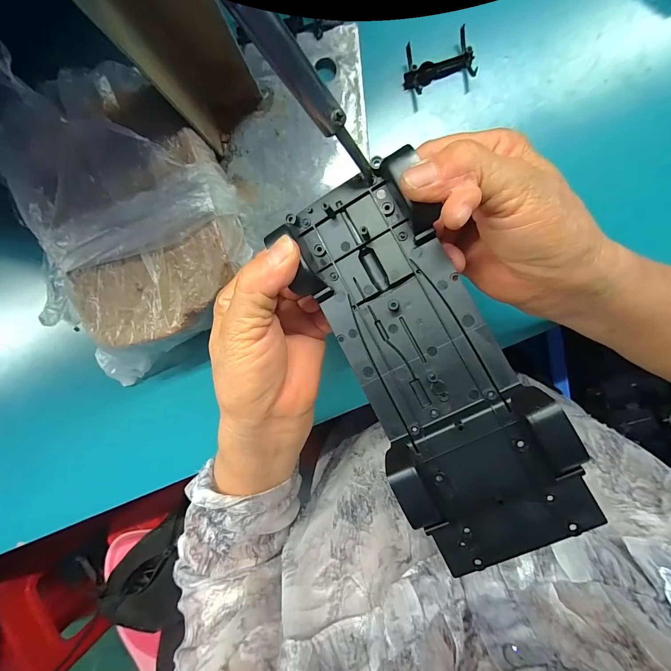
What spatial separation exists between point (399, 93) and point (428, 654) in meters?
0.361

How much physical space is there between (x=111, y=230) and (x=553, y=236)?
0.247 metres

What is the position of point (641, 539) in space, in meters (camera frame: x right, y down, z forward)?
(0.155, 0.103, 0.170)

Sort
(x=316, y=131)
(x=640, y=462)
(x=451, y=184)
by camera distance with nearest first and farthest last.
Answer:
(x=451, y=184) < (x=640, y=462) < (x=316, y=131)

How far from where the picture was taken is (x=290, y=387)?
19.1cm

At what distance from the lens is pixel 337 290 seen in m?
0.178

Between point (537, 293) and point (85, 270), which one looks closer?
point (537, 293)

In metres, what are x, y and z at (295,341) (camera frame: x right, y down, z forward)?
(-0.024, 0.003, 0.204)

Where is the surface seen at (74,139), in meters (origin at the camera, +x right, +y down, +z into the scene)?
(-0.161, -0.121, 0.207)

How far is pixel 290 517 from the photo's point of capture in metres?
0.279

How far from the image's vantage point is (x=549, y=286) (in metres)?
0.171

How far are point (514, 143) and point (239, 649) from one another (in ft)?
1.069

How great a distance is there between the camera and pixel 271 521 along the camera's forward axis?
25.6 centimetres

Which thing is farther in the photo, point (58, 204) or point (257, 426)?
point (58, 204)

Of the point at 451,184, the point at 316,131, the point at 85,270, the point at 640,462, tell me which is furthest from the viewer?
the point at 316,131

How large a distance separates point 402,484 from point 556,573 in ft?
0.303

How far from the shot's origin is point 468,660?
0.160 m

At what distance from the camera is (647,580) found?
15.3cm

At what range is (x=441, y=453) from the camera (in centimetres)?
16.2

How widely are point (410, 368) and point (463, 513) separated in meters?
0.072

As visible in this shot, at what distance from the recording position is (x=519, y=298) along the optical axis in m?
0.184

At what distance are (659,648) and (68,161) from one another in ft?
1.248

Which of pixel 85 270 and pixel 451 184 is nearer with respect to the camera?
pixel 451 184
